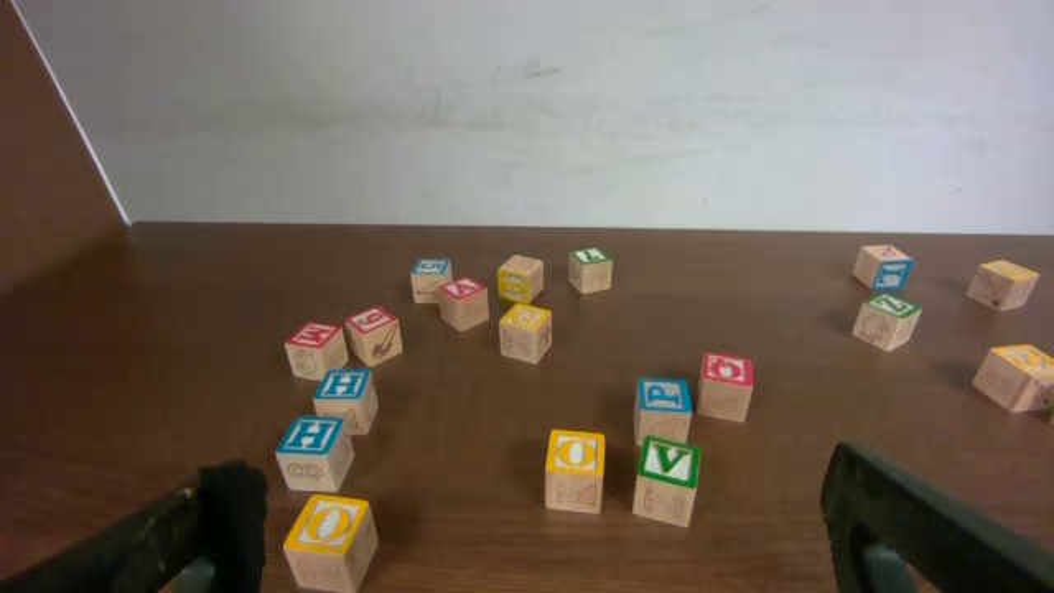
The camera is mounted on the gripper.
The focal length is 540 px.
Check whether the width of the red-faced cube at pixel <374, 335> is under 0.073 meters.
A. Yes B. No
A
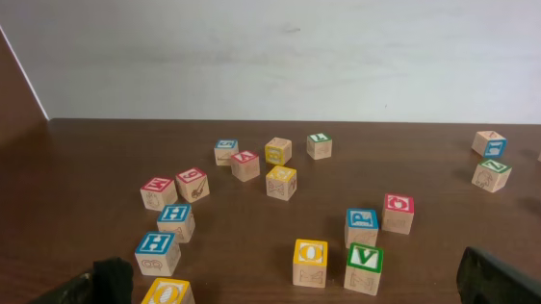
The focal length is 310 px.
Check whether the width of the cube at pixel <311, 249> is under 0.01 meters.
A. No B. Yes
A
